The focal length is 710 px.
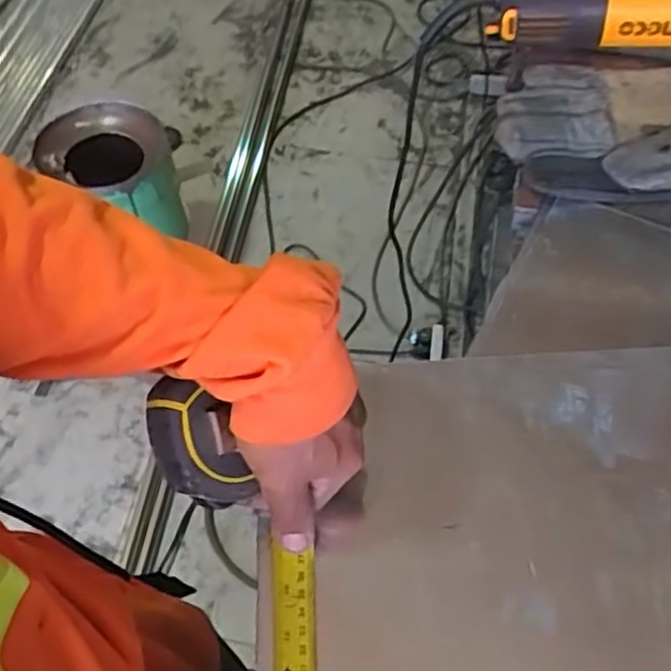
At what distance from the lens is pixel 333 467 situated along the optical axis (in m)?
0.367

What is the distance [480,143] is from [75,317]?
5.319ft

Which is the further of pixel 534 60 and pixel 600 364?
pixel 534 60

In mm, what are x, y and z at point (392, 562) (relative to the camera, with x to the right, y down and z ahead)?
(33, 131, 401)

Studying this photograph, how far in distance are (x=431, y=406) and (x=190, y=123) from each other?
1727mm

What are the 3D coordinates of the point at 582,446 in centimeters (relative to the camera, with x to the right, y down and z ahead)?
(15.4, 6.9, 43.5)

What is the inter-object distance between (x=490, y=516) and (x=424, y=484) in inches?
1.74

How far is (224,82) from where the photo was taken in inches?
80.34

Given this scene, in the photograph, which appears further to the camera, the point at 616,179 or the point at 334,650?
the point at 616,179

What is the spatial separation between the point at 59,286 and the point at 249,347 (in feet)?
0.274

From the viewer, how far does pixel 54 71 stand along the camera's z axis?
6.661 ft

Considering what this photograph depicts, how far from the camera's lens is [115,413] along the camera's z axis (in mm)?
1465

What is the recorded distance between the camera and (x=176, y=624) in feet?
1.468

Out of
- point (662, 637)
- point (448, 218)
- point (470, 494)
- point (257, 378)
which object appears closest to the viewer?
point (257, 378)

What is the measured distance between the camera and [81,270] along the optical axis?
1.021ft

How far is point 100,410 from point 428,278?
758mm

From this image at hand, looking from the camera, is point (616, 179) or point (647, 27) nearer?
point (616, 179)

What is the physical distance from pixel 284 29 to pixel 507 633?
2.106 m

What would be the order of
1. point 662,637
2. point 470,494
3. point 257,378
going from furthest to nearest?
point 470,494 > point 662,637 > point 257,378

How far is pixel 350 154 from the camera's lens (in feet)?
6.147

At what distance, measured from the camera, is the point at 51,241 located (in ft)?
1.013

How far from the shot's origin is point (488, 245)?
5.400ft

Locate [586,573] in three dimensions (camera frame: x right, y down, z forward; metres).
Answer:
(0.143, 0.135, 0.389)
